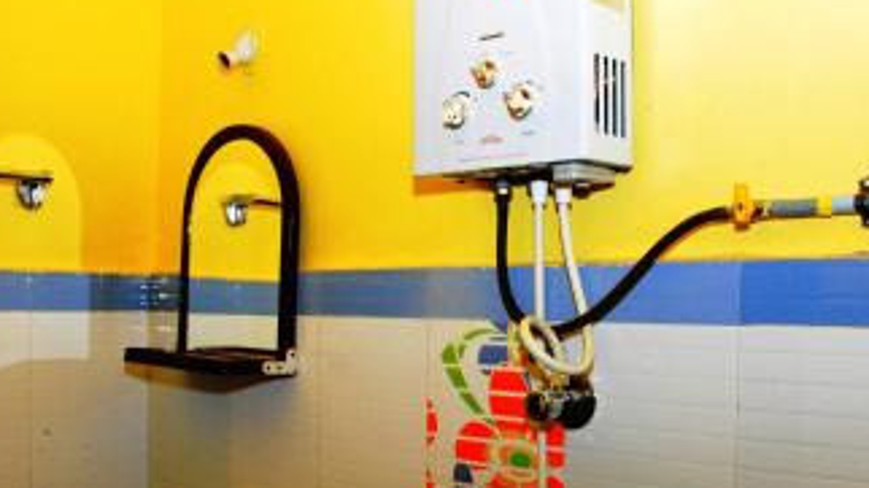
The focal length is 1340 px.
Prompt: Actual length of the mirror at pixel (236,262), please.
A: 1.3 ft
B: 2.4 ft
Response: A: 1.3 ft

